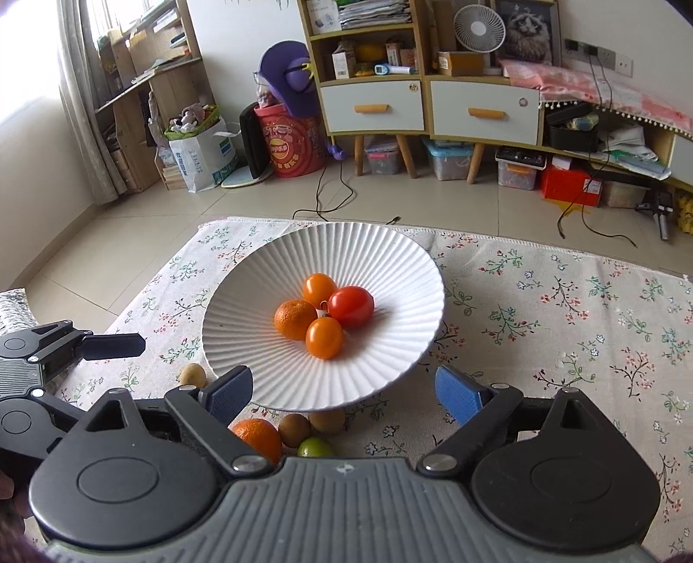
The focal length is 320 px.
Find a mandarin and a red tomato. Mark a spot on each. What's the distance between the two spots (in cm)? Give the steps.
Mandarin: pixel (296, 319), depth: about 26.2 cm
Red tomato: pixel (351, 305), depth: about 26.2 cm
Offset in the image plane: about 4.7 cm
Depth offset = 26.2 - 26.2 = 0.0 cm
Total distance = sqrt(offset in the image plane^2 + depth offset^2) = sqrt(4.7^2 + 0.0^2) = 4.7 cm
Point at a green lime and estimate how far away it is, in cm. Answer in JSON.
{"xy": [315, 447], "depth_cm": 19.5}
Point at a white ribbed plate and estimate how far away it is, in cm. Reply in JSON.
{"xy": [390, 260], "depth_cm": 29.9}
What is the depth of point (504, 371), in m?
0.230
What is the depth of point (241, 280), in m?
0.312
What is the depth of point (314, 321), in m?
0.255
